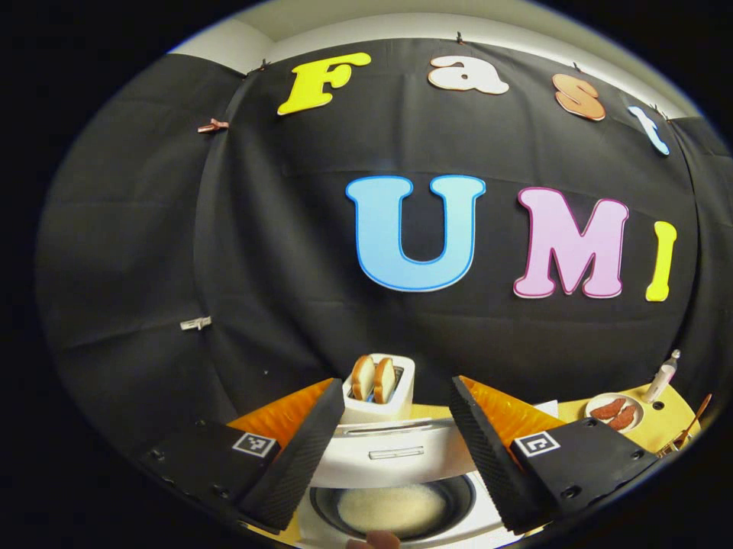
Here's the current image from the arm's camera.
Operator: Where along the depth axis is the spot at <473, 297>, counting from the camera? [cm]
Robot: I'd estimate 52.7 centimetres.
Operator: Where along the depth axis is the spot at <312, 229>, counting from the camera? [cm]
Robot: I'd estimate 60.2 centimetres.
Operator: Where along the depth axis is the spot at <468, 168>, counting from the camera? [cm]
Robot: I'd estimate 48.4 centimetres.
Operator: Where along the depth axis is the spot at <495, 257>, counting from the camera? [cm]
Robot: I'd estimate 50.1 centimetres.
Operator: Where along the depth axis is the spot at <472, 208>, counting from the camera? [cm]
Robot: I'd estimate 49.7 centimetres.
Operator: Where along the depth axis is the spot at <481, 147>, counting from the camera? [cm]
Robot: I'd estimate 46.5 centimetres.
